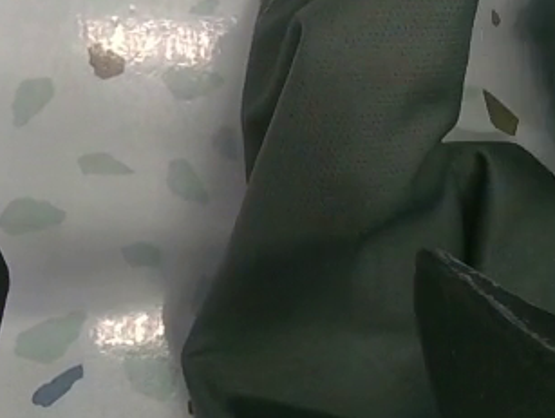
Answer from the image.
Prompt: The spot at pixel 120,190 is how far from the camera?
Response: I'd say 19.9 centimeters.

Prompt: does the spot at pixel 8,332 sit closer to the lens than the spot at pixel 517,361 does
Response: No

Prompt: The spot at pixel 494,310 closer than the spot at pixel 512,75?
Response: Yes

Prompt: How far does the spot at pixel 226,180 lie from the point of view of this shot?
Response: Roughly 20.8 centimeters from the viewpoint.

